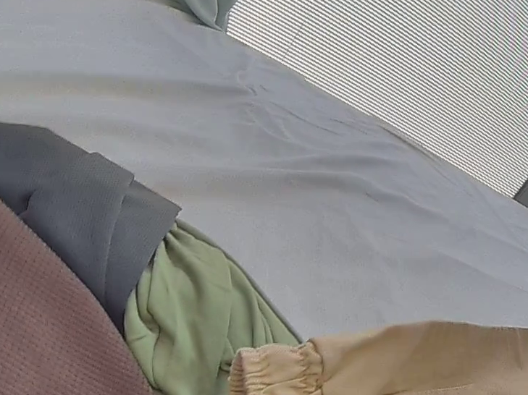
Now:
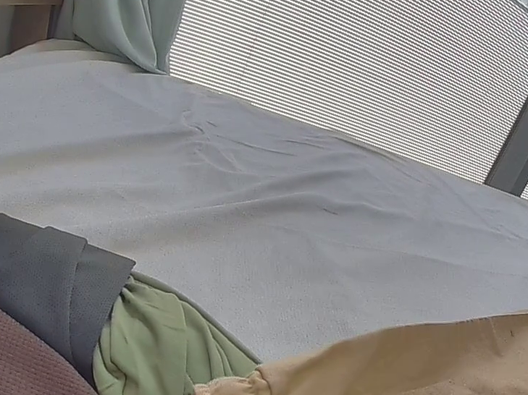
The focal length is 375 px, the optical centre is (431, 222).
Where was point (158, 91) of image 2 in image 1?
[215, 46]
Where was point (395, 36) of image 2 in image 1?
[451, 40]
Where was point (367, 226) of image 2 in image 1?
[405, 221]
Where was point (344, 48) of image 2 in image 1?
[400, 42]
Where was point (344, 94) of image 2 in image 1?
[391, 88]
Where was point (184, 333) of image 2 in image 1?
[229, 293]
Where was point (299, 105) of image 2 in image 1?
[345, 91]
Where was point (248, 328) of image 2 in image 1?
[286, 300]
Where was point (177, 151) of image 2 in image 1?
[227, 109]
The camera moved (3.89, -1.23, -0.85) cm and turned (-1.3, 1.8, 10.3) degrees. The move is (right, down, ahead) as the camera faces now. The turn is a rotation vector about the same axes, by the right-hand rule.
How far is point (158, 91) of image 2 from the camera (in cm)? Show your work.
Same point in image 1: (215, 46)
Lens distortion: too large to triangulate
Estimated depth ≈ 64.4 cm
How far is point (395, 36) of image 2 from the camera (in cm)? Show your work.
Same point in image 1: (451, 40)
Lens distortion: too large to triangulate
Estimated depth ≈ 112.6 cm
